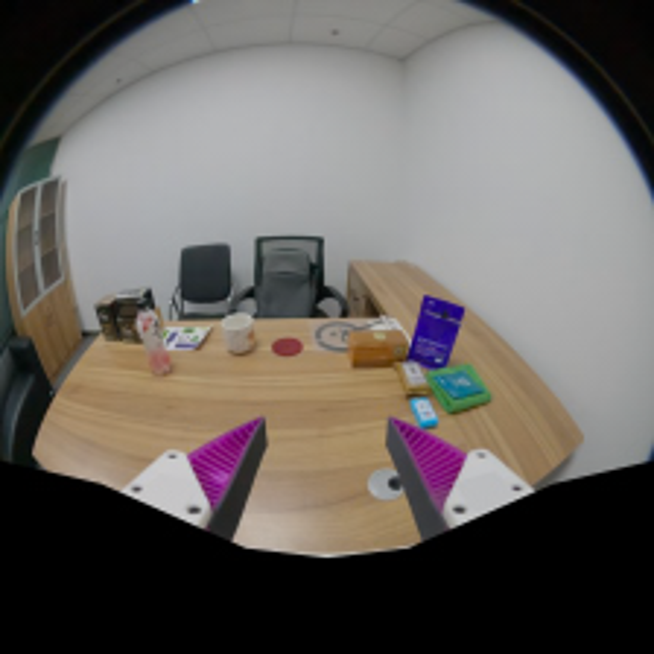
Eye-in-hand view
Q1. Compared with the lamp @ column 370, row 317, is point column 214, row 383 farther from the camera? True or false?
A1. I'd need a view that shows the lamp, and this one doesn't.

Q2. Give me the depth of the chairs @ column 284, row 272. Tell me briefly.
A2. 1391 mm.

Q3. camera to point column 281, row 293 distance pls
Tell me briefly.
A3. I'd estimate 1378 mm.

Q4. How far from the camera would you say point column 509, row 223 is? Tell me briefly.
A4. The depth is 758 mm.

